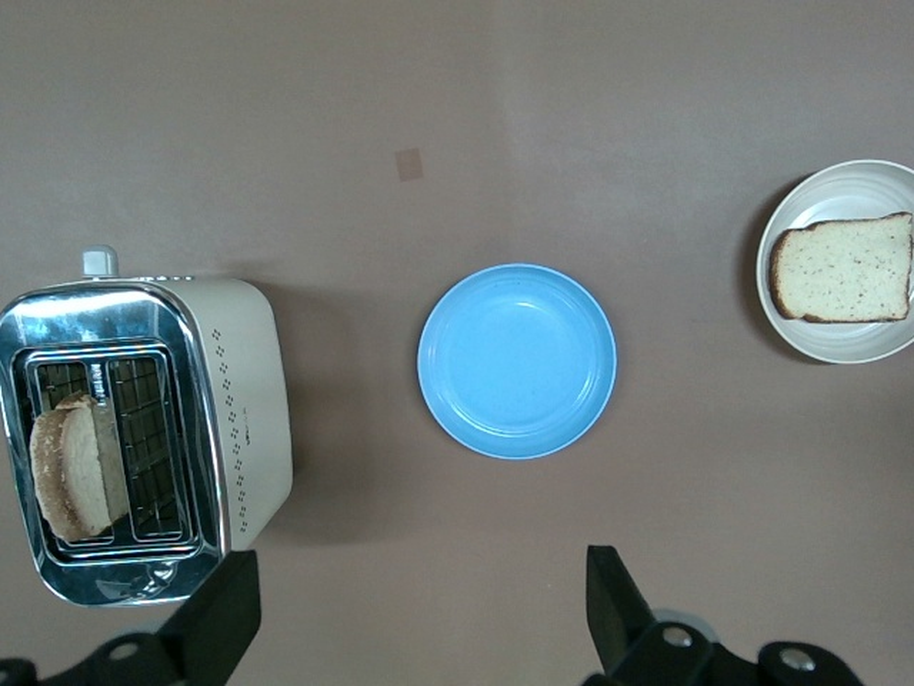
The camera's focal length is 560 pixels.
From the blue plate at (516, 343), the spot where the toaster at (176, 353) is lies, in the camera's frame, 26.2 centimeters to the left, 0.9 centimeters down and 17.2 centimeters back.
The bread slice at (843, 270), as compared with the blue plate at (516, 343), is found further to the right in the image.
